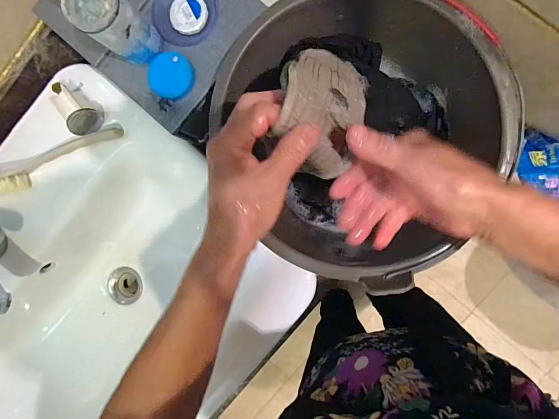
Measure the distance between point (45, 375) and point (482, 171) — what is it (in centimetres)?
67.5

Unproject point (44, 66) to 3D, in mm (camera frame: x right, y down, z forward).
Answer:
(-320, -196, 488)

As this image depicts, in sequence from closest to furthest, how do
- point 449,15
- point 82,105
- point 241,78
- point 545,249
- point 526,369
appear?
1. point 545,249
2. point 449,15
3. point 241,78
4. point 82,105
5. point 526,369

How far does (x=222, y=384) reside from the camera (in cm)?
43.7

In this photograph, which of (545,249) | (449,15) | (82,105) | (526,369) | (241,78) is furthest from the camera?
(526,369)

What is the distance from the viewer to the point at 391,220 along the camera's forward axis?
0.940ft

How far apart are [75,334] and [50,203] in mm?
240

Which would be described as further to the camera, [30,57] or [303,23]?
[30,57]

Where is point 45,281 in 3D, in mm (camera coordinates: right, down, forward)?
(-352, 109, 539)

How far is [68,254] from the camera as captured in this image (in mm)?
544

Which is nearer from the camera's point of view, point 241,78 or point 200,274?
point 200,274

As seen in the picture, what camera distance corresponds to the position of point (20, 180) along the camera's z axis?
0.456 m

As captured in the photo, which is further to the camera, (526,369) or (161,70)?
(526,369)

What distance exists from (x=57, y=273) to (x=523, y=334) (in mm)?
1277

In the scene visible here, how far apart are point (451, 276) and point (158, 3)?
43.51 inches

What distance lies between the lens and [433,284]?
1116mm

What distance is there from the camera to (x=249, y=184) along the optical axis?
228 millimetres

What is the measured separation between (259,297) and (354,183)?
20.6 centimetres

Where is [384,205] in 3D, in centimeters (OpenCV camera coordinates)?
(9.0, -0.3, 28.4)

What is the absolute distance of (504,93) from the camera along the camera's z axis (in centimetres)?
28.8

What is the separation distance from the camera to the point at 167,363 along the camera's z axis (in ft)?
0.821

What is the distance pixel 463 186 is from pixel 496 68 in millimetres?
157

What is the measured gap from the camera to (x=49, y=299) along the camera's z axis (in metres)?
0.556
